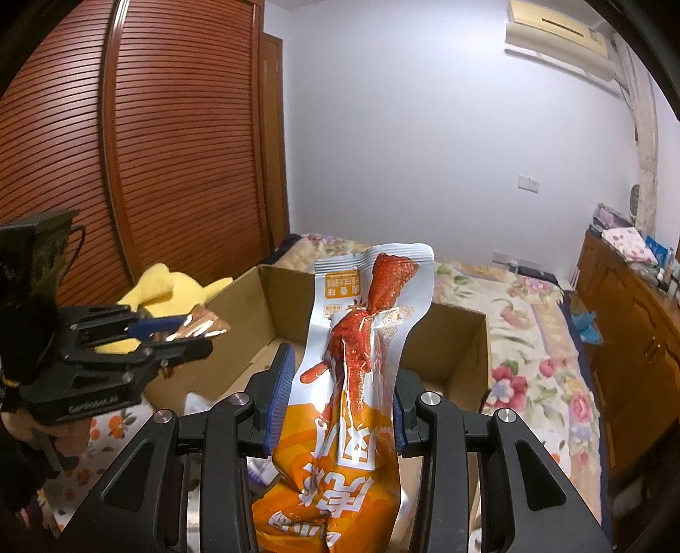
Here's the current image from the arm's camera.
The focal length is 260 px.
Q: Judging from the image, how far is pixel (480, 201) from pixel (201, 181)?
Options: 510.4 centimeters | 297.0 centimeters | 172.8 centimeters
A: 172.8 centimeters
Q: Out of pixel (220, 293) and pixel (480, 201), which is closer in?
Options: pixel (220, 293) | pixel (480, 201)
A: pixel (220, 293)
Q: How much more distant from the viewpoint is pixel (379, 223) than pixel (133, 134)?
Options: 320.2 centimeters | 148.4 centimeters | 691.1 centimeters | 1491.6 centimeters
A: 148.4 centimeters
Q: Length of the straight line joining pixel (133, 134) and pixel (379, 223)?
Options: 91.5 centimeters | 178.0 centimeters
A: 178.0 centimeters
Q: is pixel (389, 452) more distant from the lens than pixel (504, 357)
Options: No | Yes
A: No
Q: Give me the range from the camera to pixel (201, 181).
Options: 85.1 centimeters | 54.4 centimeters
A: 85.1 centimeters
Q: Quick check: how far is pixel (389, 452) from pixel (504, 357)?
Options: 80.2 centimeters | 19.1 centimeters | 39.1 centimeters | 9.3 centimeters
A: 80.2 centimeters
